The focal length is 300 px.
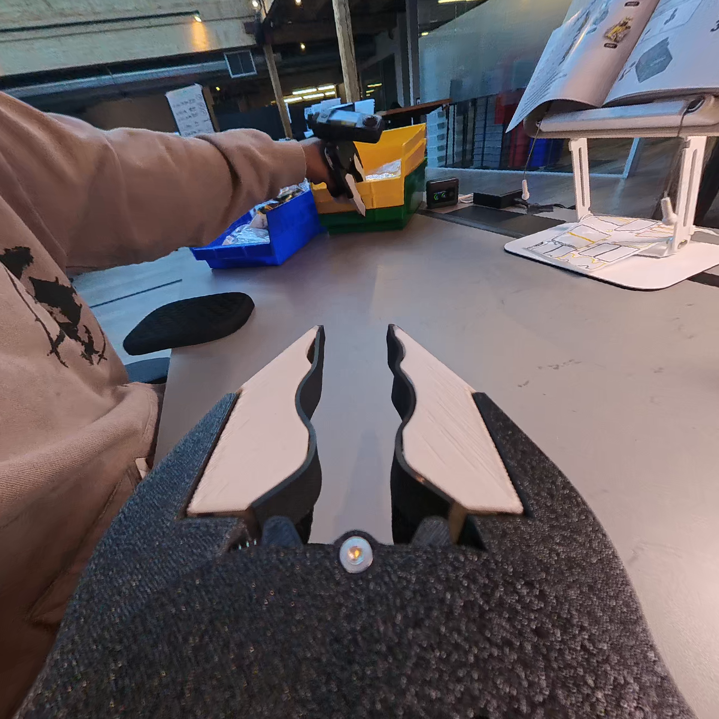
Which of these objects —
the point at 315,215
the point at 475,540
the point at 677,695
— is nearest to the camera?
the point at 677,695

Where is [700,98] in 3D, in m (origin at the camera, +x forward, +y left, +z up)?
(0.252, -0.285, 0.218)

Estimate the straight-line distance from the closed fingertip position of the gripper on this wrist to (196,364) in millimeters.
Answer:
303

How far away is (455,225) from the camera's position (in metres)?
0.635

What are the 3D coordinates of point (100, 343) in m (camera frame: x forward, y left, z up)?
(0.308, 0.265, 0.016)

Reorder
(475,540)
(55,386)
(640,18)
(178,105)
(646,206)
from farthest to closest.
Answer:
(646,206)
(178,105)
(640,18)
(55,386)
(475,540)

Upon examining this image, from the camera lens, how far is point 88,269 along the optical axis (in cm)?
38.0

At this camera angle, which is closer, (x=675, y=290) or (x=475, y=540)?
(x=475, y=540)

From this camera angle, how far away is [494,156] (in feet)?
15.317

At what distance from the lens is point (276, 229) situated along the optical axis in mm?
583

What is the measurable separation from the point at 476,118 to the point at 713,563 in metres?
6.172

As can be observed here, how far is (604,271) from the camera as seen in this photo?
37.7 cm

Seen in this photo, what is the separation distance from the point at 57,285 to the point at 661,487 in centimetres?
49.1

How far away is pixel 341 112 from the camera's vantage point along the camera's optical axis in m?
0.515

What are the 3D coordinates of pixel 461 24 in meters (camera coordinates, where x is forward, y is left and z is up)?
(4.248, -1.432, 4.717)

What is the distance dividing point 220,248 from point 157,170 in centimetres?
24.9

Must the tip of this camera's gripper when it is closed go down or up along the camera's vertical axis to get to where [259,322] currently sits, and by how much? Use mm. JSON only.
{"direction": "up", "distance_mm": 38}

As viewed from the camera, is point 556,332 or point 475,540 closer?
point 475,540

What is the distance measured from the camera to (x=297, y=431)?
80 millimetres

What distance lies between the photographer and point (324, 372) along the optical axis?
319 mm

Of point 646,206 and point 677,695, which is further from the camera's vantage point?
point 646,206

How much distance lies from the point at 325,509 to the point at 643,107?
458mm

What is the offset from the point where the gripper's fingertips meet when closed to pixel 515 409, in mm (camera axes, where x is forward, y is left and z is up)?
(88, -124, -55)

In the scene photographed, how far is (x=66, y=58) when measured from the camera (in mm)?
4903

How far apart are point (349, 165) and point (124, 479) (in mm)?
597

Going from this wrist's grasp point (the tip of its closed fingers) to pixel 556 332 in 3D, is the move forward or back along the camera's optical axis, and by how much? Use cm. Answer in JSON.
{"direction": "forward", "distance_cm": 15.6}

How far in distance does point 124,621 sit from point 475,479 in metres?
0.068
